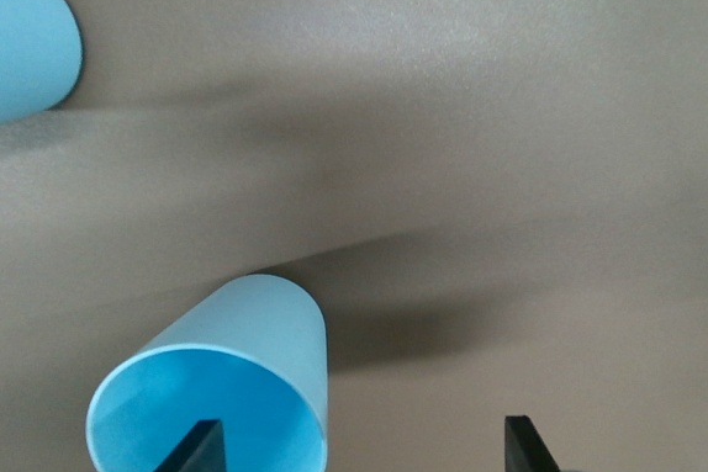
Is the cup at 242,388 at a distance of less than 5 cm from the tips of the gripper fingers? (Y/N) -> N.
